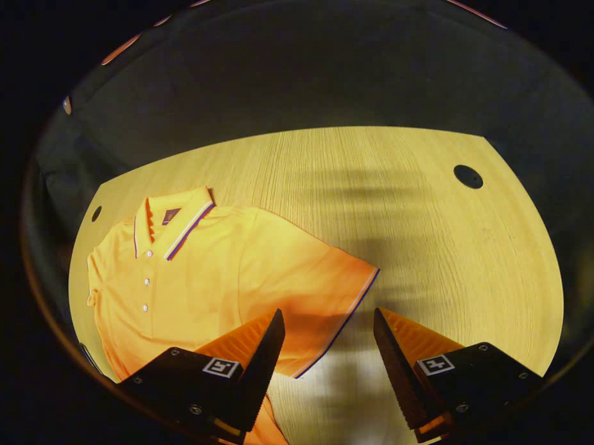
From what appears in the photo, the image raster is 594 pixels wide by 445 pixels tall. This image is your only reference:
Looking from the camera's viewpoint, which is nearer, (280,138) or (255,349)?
(255,349)

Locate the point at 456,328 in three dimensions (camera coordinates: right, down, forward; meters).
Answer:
(0.142, 0.113, 0.122)

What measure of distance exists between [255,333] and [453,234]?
0.713ft

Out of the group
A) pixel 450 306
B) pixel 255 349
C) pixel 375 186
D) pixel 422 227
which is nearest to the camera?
pixel 255 349

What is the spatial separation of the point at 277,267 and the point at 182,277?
0.12m

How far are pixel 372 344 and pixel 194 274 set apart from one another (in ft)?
0.64

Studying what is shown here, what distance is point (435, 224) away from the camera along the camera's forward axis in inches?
7.42

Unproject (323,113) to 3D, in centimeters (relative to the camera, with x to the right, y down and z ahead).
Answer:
(3.9, -20.6, 29.8)

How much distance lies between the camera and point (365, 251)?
191 millimetres

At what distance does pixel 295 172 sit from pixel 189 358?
0.850ft

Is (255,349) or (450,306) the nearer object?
(255,349)

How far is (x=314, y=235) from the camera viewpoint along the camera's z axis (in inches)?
8.34

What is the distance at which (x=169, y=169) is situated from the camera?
35.7 centimetres

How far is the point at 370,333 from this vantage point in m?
0.15

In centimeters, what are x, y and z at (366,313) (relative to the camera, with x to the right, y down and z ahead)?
(5.9, 9.1, 15.7)

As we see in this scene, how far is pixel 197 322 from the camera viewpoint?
0.17 meters

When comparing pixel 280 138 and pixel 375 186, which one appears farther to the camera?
pixel 280 138

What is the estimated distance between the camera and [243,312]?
0.18 metres

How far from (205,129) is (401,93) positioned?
0.35 metres

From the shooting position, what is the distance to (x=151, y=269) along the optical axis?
218mm

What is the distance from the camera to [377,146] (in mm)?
280

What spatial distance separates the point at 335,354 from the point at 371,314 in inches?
2.08

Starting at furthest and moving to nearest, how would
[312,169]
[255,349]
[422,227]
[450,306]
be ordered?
[312,169]
[422,227]
[450,306]
[255,349]
